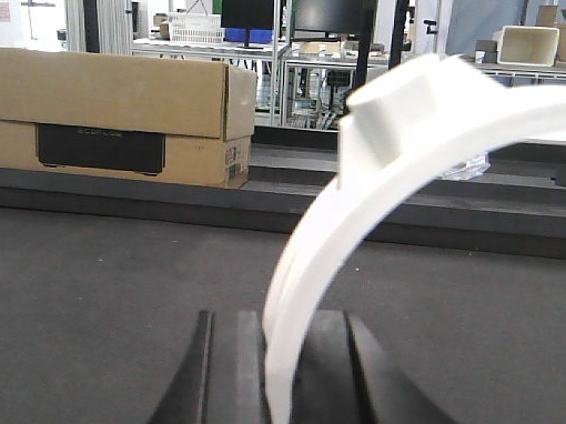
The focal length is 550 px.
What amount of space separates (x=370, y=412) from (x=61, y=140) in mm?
1003

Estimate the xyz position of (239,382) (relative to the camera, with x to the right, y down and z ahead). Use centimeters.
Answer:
(-0.7, 2.7, 8.9)

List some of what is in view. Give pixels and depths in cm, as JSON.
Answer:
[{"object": "white PVC pipe", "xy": [423, 121], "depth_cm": 9.1}]

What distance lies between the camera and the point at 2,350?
0.627 m

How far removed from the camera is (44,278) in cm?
78.2

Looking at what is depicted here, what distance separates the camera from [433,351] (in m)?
0.660

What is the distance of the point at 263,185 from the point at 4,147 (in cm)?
49.2

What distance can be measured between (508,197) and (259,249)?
553 millimetres

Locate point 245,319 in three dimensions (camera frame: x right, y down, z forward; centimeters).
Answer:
(-0.7, 2.0, 10.5)

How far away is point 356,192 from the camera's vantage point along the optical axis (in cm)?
9.2

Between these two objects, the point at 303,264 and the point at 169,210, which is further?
the point at 169,210

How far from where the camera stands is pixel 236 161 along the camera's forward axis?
1.053m

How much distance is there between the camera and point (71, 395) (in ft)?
1.847

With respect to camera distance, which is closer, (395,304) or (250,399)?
(250,399)

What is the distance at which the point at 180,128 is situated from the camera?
94.8 cm

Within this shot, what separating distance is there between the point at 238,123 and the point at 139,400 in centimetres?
57.7

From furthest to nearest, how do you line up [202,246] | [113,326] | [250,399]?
1. [202,246]
2. [113,326]
3. [250,399]

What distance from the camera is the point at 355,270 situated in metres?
0.846
